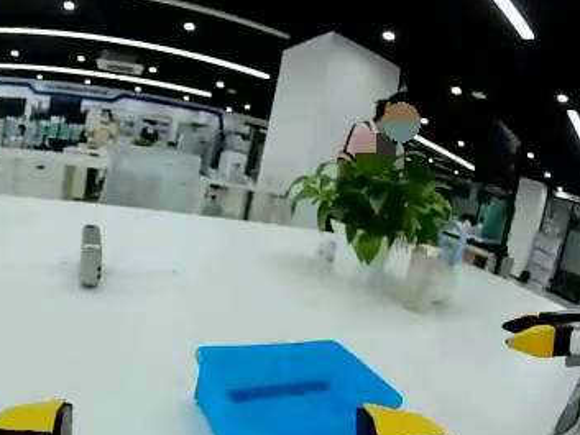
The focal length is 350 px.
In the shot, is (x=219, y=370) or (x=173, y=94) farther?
(x=173, y=94)

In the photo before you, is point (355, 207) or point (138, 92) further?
point (138, 92)

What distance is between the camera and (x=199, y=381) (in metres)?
0.270

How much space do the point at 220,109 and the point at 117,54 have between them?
6.130 feet

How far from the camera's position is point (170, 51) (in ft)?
14.542

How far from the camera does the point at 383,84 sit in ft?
11.119

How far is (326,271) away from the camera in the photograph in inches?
33.80

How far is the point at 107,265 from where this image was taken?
54.1 centimetres

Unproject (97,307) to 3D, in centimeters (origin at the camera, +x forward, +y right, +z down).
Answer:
(39.3, -24.9, 12.0)

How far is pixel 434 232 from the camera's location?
76.4 cm

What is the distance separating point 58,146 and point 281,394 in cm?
540.4

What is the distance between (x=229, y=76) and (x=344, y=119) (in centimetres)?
258.7

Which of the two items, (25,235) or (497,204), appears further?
(497,204)

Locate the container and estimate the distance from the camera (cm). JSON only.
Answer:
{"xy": [294, 399], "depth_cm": 32.4}

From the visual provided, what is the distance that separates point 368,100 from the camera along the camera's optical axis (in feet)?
10.937

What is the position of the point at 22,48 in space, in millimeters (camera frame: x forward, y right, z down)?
(3884, -4143, -2927)

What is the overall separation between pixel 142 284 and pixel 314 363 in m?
0.310

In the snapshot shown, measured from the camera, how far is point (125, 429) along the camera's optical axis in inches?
8.57
